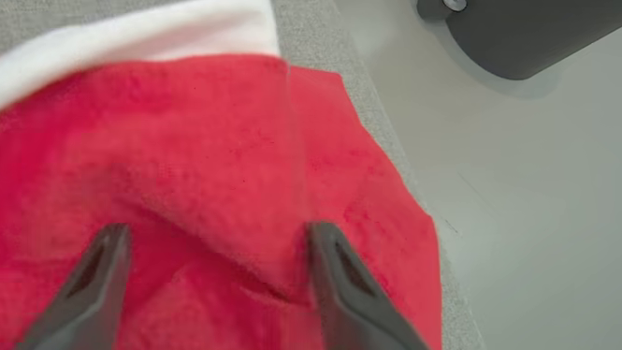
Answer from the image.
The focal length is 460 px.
ok so the surface at (x=383, y=269) and the surface at (x=556, y=167), which one is further away from the camera in this shot -> The surface at (x=556, y=167).
ok so the surface at (x=615, y=260) and the surface at (x=488, y=309), which one is further away from the camera in this shot -> The surface at (x=615, y=260).
Tell me how far into the scene the surface at (x=570, y=205) sits, measured from the camera. -> ~0.762 meters.
